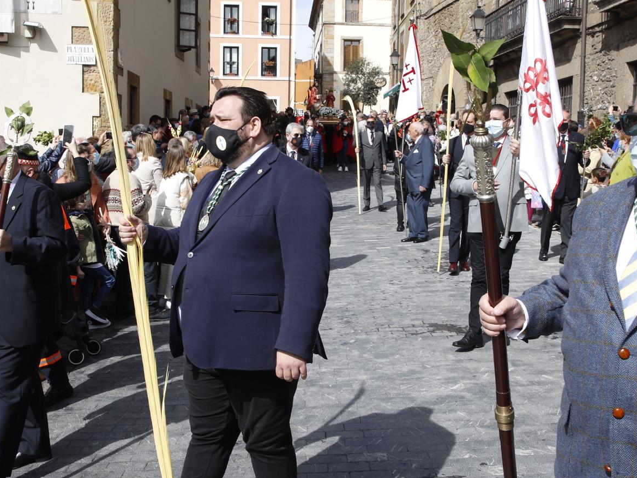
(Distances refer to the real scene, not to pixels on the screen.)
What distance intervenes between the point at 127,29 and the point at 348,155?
643 inches

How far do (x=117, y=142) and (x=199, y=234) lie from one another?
52 cm

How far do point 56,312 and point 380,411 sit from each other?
222 centimetres

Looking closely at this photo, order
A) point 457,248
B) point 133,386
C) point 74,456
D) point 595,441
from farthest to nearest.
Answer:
point 457,248 → point 133,386 → point 74,456 → point 595,441

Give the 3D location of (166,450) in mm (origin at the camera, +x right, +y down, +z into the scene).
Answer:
(-687, 950, 3473)

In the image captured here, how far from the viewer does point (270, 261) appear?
3.24 metres

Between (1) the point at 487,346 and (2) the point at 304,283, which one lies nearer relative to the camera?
(2) the point at 304,283

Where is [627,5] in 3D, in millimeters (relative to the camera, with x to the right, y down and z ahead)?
(5885, -4453, 15158)

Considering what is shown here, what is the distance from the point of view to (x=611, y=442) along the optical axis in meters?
2.11

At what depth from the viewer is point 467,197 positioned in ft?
27.2

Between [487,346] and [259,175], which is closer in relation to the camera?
[259,175]

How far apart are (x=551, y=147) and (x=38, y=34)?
8.98 metres

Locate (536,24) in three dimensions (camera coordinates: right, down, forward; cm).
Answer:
(197, -194, 714)

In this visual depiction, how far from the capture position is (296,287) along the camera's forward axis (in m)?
3.12

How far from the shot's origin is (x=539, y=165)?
21.9 ft

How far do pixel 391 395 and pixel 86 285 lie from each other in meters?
3.40

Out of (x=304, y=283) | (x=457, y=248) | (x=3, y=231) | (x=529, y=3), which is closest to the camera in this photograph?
(x=304, y=283)

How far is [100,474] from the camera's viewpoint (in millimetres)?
4307

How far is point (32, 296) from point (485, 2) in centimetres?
2300

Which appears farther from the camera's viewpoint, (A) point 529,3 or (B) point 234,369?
(A) point 529,3

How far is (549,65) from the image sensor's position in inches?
276

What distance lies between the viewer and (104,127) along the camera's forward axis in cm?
1276

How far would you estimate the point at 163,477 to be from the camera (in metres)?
3.51
